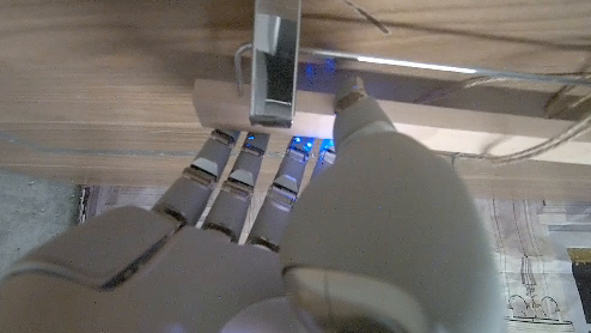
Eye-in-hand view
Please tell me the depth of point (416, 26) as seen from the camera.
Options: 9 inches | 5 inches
5 inches
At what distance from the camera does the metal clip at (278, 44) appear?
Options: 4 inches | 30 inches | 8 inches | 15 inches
4 inches
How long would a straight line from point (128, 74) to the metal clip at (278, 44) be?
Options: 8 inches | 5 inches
5 inches
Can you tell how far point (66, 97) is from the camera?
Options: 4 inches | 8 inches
8 inches
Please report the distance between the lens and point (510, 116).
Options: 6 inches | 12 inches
6 inches
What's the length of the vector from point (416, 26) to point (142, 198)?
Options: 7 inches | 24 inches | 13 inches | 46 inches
24 inches
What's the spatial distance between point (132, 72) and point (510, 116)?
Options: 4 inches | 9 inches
9 inches
